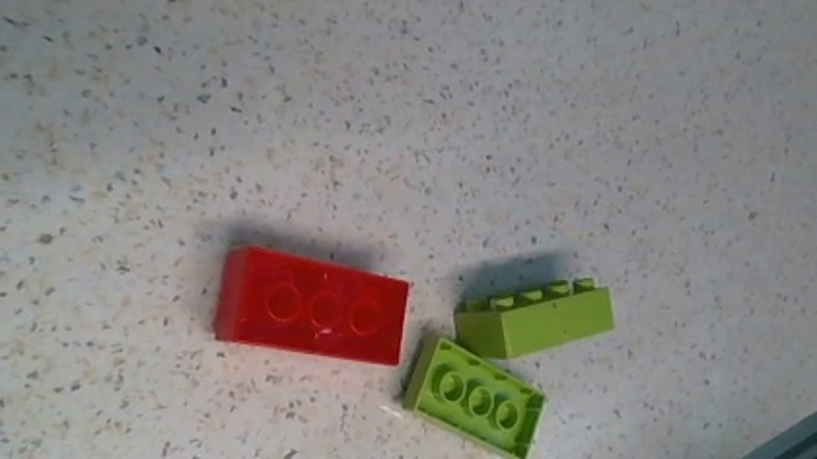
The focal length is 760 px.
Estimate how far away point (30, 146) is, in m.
0.230
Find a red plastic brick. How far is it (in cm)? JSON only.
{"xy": [283, 300], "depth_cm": 25.5}
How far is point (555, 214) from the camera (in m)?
0.361
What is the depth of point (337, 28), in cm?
29.6
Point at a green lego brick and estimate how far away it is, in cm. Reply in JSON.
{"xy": [456, 391], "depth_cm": 31.0}
